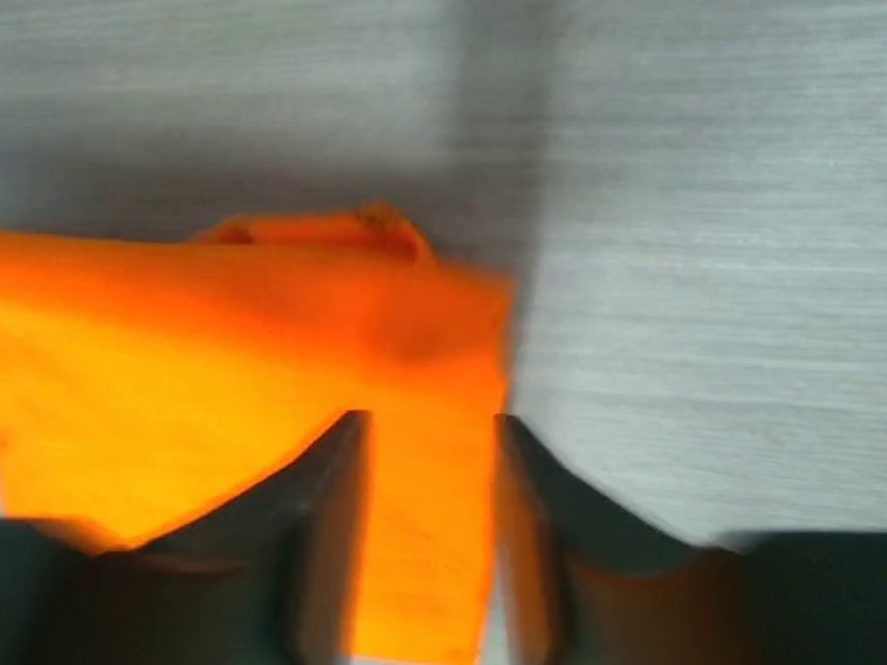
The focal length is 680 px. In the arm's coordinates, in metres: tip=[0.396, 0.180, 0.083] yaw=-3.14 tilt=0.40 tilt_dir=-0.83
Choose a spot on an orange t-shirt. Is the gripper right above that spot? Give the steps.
Orange t-shirt: pixel (181, 379)
Going straight down, the gripper lands at: (471, 330)
Error right in the image ~ -0.089 m
Error up in the image ~ -0.028 m
Image right, in the arm's axes = (cos(yaw), sin(yaw)) = (cos(-3.14), sin(-3.14)) = (-1.000, -0.002)
Image up, in the arm's axes = (-sin(yaw), cos(yaw)) = (0.002, -1.000)
Move = error right * image right + error up * image up = -0.089 * (-1.000, -0.002) + (-0.028) * (0.002, -1.000) = (0.089, 0.028) m
New position = tip + move = (0.396, 0.180) + (0.089, 0.028) = (0.485, 0.208) m
Distance to move = sqrt(0.089**2 + 0.028**2) = 0.093 m
Lined up (within 0.02 m)? 0.093 >= 0.02, so no
